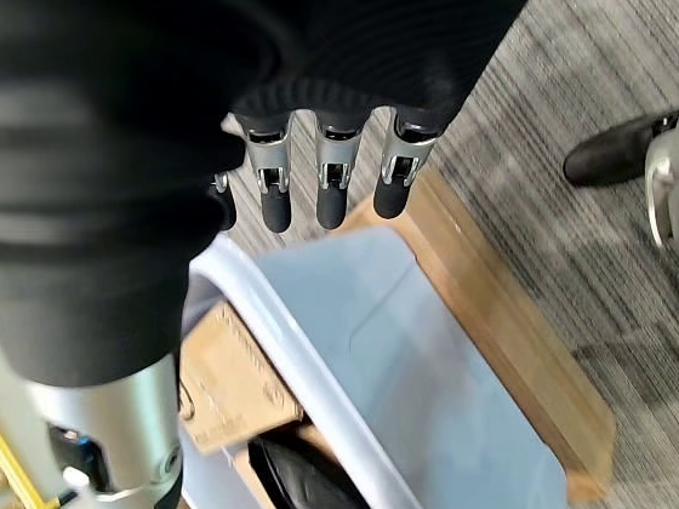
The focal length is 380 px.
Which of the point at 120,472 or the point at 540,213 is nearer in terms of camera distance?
the point at 120,472

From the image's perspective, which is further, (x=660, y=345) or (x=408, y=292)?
(x=660, y=345)

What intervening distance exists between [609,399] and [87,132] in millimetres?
688

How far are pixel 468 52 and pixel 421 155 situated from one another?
69 mm

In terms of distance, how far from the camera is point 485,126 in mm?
558

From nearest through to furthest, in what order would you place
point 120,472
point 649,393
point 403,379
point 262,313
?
1. point 120,472
2. point 262,313
3. point 403,379
4. point 649,393

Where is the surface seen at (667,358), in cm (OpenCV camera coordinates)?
(42.4, 13.6, 51.1)

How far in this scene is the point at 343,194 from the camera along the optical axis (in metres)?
0.18

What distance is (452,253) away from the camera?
1.607ft

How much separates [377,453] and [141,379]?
0.723 feet

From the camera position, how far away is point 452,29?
69mm

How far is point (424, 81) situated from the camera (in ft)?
0.26

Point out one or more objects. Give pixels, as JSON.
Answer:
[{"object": "wooden board", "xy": [517, 330]}, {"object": "plastic box", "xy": [432, 402]}]

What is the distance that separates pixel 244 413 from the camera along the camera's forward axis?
14.97 inches

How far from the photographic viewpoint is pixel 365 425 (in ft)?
0.81

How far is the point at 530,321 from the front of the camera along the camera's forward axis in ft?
1.73

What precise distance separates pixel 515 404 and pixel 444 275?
0.17 m

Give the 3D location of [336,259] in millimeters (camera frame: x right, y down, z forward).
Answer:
(-3, 5, 354)
